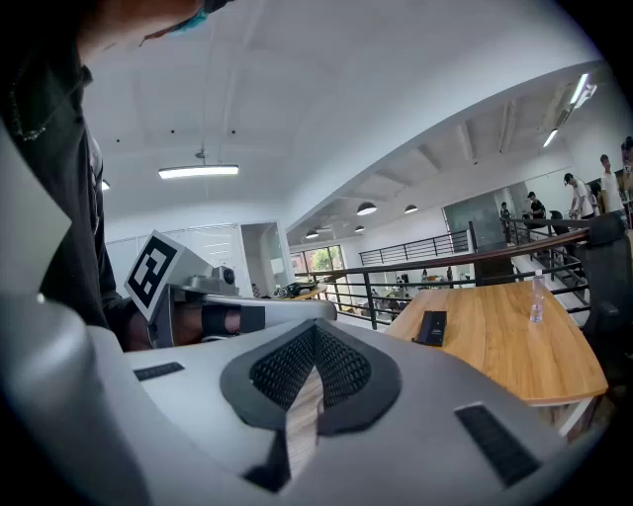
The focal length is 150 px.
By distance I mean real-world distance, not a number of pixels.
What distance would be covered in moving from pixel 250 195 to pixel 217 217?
958 millimetres

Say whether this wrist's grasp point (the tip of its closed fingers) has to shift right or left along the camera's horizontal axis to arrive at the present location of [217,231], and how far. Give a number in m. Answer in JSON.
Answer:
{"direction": "left", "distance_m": 2.077}

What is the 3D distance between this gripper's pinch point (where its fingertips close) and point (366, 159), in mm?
1921

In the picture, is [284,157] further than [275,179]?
No

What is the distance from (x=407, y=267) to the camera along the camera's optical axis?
4.632 feet

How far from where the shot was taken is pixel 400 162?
411.2cm

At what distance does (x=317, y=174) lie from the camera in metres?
2.369

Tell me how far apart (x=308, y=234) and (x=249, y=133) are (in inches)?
163.98

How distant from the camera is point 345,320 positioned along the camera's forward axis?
230.0 cm

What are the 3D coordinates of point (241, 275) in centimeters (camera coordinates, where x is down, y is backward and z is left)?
(51.7, -291.7, 155.7)

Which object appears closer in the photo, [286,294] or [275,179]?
[286,294]

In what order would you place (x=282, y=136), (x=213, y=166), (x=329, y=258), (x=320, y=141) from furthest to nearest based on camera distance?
(x=329, y=258) → (x=282, y=136) → (x=320, y=141) → (x=213, y=166)

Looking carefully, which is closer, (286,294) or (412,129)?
(412,129)

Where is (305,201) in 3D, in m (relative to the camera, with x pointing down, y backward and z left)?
(-0.949, -2.797, 0.221)

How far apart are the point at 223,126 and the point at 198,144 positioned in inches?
22.88

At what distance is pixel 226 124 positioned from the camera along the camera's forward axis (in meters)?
1.847

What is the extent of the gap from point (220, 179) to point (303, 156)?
75.56 inches

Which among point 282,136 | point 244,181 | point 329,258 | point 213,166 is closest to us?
point 213,166

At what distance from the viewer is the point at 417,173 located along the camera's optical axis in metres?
4.825

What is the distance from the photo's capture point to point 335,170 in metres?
2.004

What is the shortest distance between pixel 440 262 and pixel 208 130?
3.725 m

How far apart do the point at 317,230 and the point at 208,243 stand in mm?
4324

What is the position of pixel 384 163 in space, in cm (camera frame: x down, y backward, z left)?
(-99.8, -149.8, -77.5)

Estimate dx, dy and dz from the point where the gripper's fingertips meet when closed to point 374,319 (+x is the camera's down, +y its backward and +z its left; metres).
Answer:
(0.902, -1.780, -0.801)

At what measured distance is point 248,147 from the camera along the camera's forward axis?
2.473 meters

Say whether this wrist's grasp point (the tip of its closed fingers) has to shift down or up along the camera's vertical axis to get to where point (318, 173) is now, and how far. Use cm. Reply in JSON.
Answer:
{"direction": "up", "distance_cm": 134.5}

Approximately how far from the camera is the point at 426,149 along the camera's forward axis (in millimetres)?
3471
